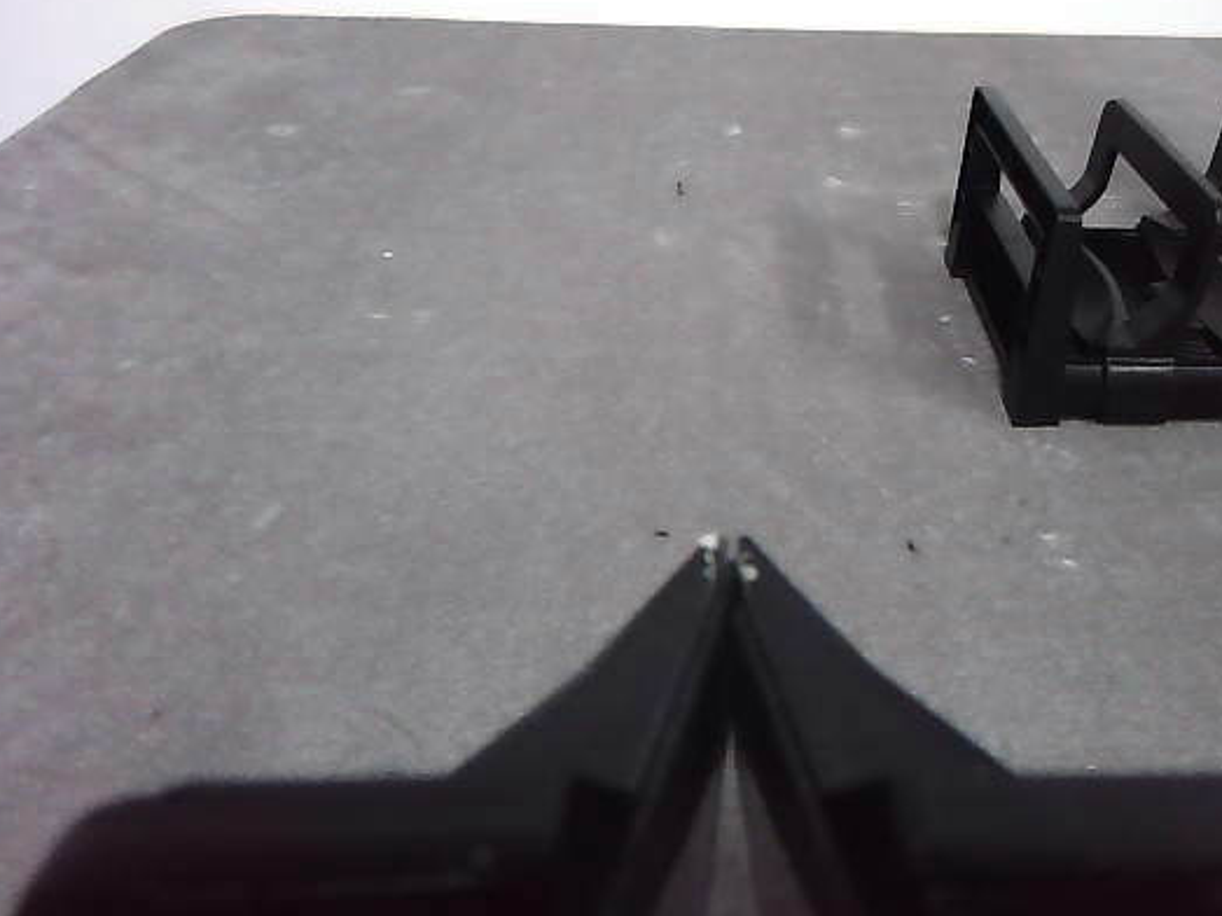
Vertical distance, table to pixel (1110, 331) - 2.6 centimeters
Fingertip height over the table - 11.6 centimeters
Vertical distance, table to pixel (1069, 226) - 7.3 centimeters
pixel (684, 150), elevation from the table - 0.0 centimeters
